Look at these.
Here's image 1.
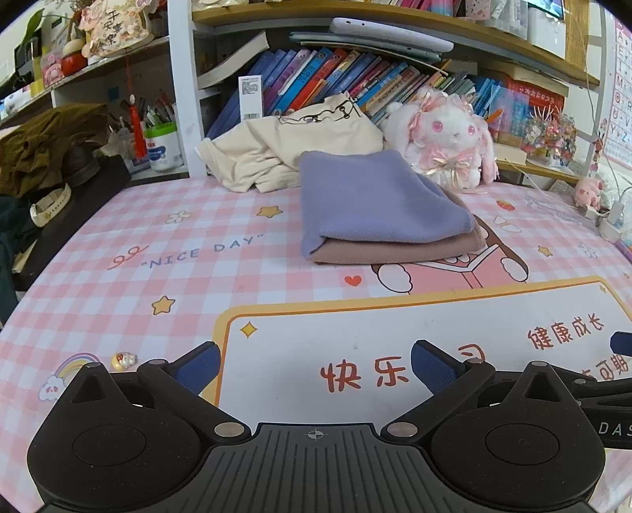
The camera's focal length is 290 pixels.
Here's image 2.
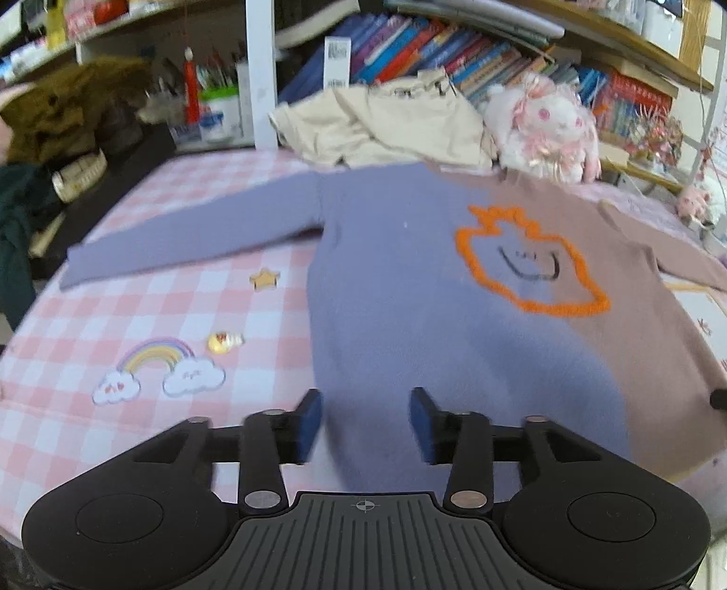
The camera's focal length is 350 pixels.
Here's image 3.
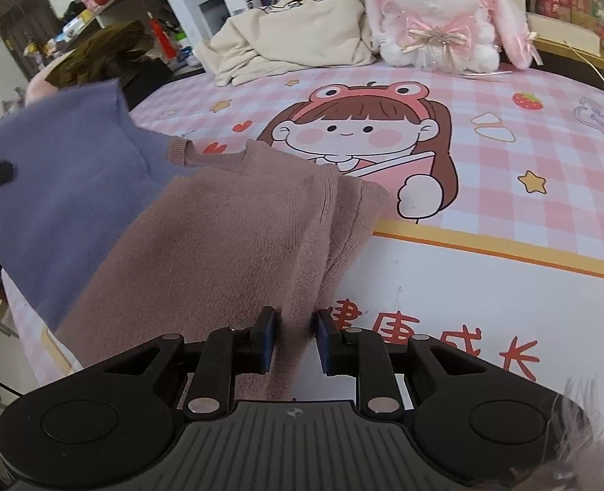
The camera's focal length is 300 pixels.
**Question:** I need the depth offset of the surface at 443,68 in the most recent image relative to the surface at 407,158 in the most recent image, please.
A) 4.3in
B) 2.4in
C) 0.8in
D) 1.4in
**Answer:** B

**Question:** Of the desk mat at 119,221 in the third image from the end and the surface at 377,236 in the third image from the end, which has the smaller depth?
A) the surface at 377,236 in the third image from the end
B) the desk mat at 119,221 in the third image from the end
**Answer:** A

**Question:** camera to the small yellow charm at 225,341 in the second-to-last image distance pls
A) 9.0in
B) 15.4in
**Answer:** A

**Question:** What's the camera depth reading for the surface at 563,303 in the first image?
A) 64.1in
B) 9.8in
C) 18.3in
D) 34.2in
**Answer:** B

